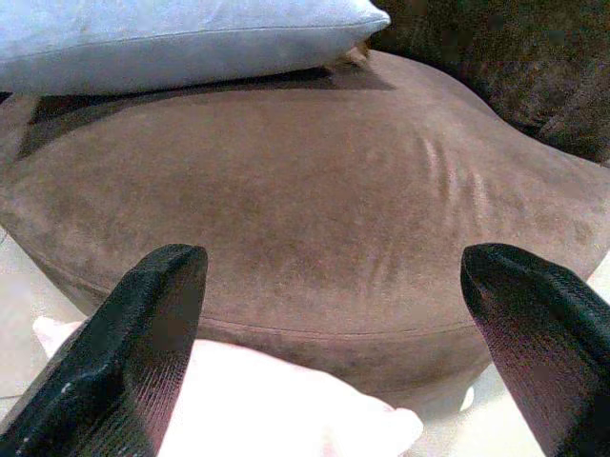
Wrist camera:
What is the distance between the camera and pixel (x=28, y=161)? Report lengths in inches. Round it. 16 in.
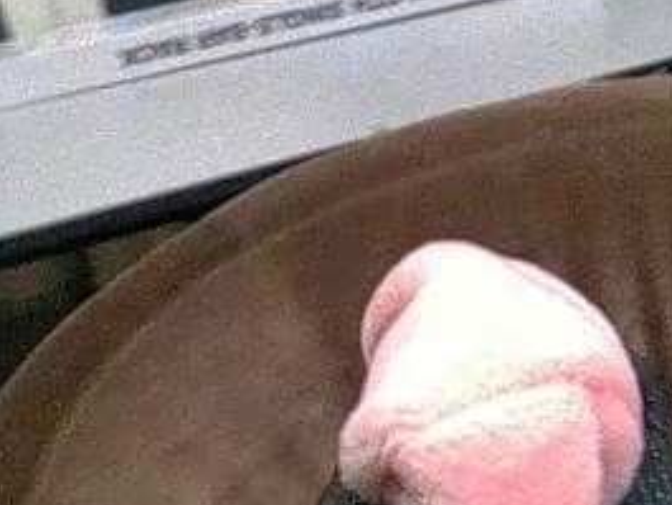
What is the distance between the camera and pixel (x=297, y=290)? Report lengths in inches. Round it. 26 in.
